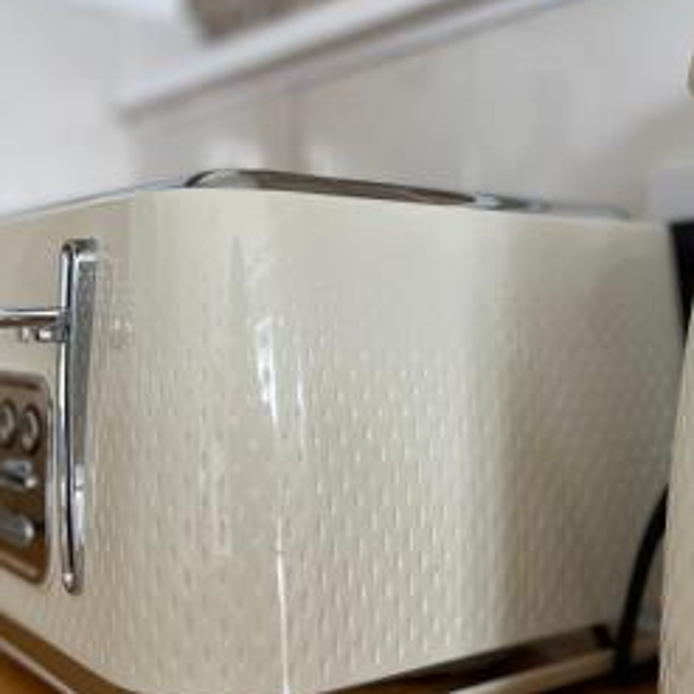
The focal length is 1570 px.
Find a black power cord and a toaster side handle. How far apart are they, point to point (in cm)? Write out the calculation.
Black power cord: at (639, 588), depth ≈ 78.3 cm
Toaster side handle: at (66, 389), depth ≈ 69.8 cm
Offset in the image plane ≈ 28.1 cm
Depth offset = 78.3 - 69.8 = 8.5 cm
Total distance = √(offset in the image plane² + depth offset²) = √(28.1² + 8.5²) = 29.4 cm
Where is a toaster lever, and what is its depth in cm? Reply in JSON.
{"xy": [26, 321], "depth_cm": 69.8}
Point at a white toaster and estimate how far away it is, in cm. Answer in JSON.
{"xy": [304, 453], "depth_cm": 67.1}
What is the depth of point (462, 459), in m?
0.73
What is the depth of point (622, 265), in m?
0.79
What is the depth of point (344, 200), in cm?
68.3
